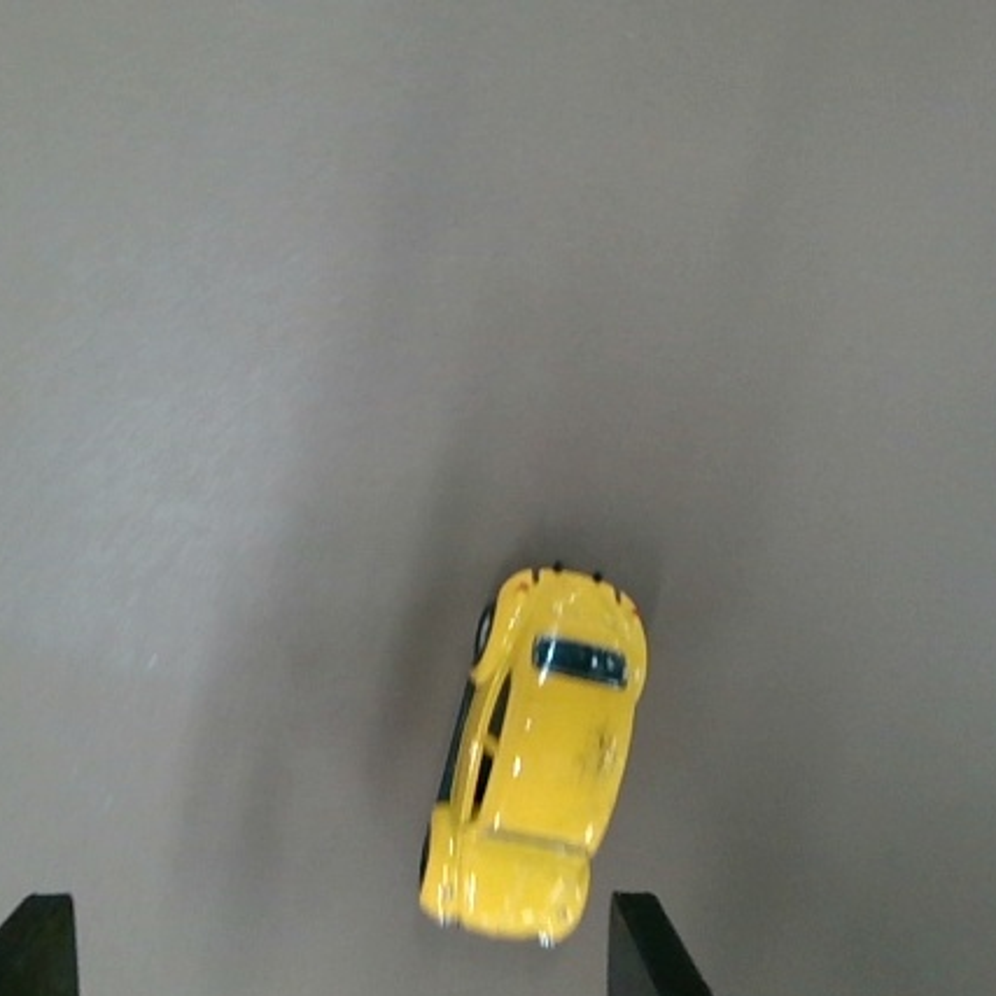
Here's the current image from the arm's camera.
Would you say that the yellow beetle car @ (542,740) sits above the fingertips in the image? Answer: Yes
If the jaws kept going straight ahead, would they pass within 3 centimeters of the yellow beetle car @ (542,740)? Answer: No
